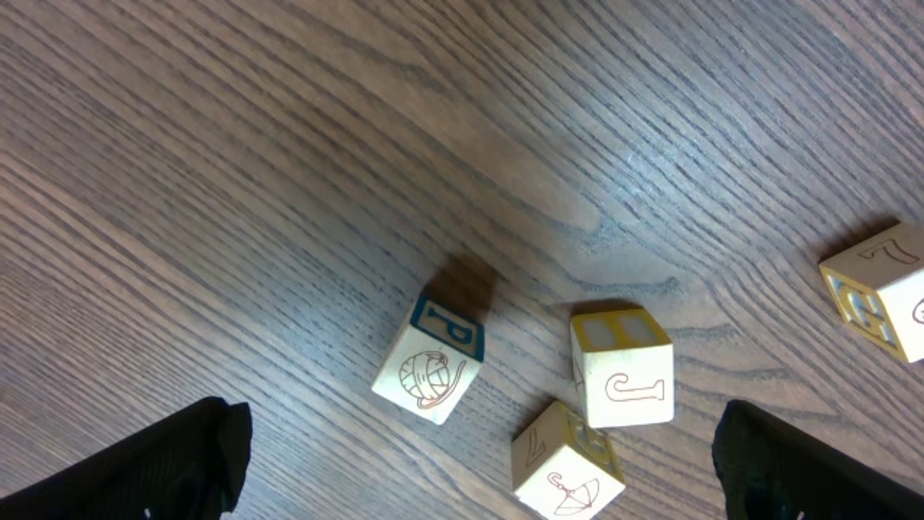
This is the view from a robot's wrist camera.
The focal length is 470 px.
Prompt: If a gripper meant to grasp the rightmost of the small wooden cube at <435, 358> or the small picture cube at <621, 341> in the image slipped onto the other one, which did it end up grasping?
Response: the small wooden cube

Prompt: Suppose a calibration error shifted a marker from the small wooden cube at <435, 358> to the small picture cube at <621, 341>. In which direction is the shift, right or left?
Response: right

